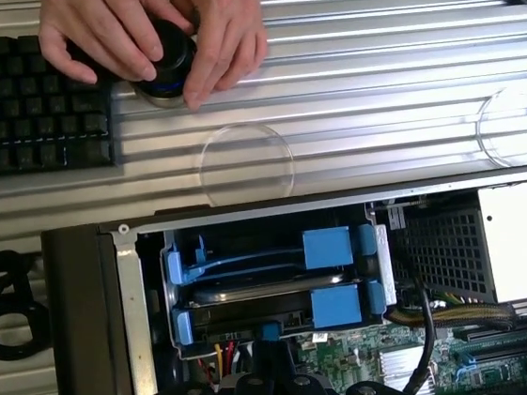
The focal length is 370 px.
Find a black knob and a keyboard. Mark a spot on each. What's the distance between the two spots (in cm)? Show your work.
Black knob: pixel (169, 61), depth ~ 30.9 cm
Keyboard: pixel (23, 108), depth ~ 32.1 cm
Gap across the image ~ 13.5 cm
Depth gap = 32.1 - 30.9 = 1.2 cm
Total distance = sqrt(gap across the image**2 + depth gap**2) = sqrt(13.5**2 + 1.2**2) = 13.6 cm
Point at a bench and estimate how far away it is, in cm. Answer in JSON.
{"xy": [366, 98], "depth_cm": 38.2}
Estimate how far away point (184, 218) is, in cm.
18.3
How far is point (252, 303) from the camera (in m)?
0.202
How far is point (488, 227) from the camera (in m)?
0.200
